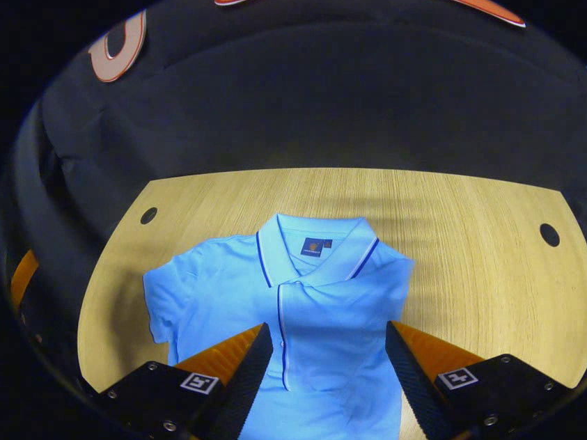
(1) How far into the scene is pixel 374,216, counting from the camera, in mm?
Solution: The camera is 322 millimeters from pixel 374,216.
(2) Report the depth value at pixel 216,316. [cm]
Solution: Around 26.5 centimeters.
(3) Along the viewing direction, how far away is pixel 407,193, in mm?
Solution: It's about 339 millimeters away.
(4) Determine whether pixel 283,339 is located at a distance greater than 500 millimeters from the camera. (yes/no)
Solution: no
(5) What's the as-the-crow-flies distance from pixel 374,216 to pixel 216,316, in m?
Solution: About 0.281 meters.
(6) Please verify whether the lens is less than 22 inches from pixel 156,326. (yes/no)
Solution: yes
